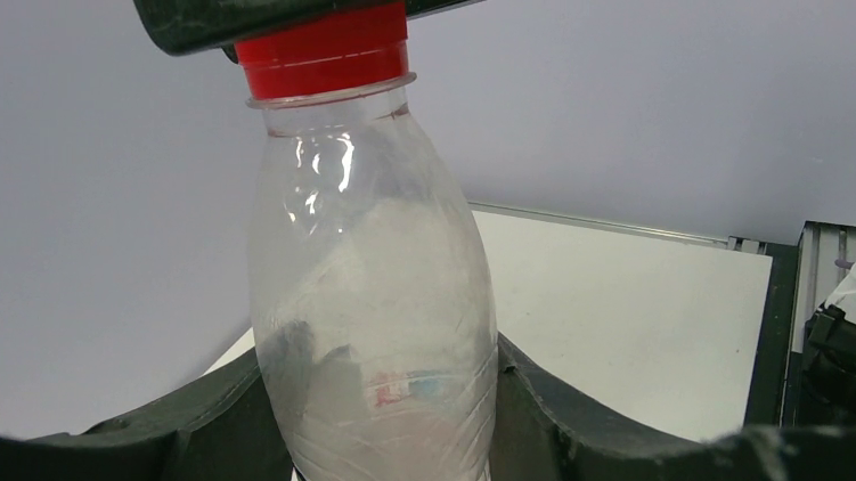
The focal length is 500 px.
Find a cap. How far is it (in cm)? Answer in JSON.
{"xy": [341, 51], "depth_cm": 7.9}
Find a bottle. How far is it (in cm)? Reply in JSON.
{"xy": [372, 304], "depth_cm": 8.9}
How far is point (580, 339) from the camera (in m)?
0.67
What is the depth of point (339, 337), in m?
0.09
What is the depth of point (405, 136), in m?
0.09
